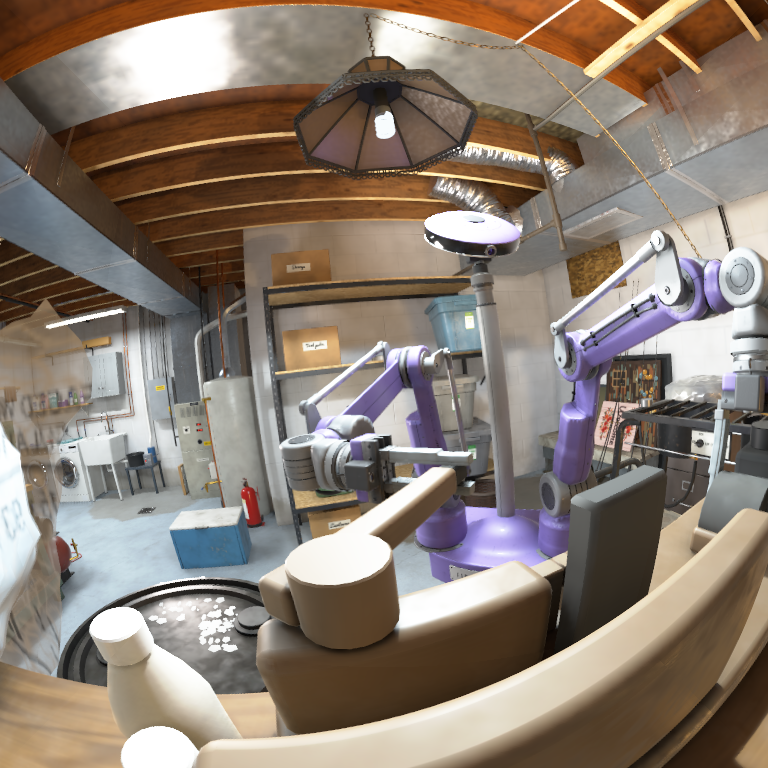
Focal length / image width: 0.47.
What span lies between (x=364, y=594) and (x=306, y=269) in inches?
106.20

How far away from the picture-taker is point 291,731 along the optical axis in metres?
0.154

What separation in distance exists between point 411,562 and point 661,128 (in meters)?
3.025

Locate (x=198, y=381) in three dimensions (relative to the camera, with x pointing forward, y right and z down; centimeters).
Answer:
(399.6, -225.8, -3.0)

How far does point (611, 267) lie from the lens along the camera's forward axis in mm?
2748

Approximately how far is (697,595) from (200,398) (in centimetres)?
457.8

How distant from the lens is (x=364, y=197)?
2401 mm

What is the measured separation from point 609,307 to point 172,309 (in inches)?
173.85

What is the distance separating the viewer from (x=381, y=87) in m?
0.774

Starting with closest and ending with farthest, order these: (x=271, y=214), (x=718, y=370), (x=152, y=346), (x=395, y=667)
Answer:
(x=395, y=667)
(x=718, y=370)
(x=271, y=214)
(x=152, y=346)

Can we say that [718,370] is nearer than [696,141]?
No

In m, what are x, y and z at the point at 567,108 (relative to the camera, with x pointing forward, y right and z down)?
(1.310, 0.949, -1.425)

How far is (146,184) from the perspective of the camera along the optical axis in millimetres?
1647

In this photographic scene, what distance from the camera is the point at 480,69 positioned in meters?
1.097

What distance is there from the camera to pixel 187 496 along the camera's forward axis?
4.024m

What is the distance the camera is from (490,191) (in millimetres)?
2406

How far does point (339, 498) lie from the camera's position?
102.50 inches

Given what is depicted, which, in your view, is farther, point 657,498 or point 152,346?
point 152,346

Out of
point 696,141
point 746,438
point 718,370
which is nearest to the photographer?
point 746,438

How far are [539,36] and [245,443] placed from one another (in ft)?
12.135

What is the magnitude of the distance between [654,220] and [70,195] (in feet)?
11.082

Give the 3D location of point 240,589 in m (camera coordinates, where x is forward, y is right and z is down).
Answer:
(0.711, -0.339, 0.486)
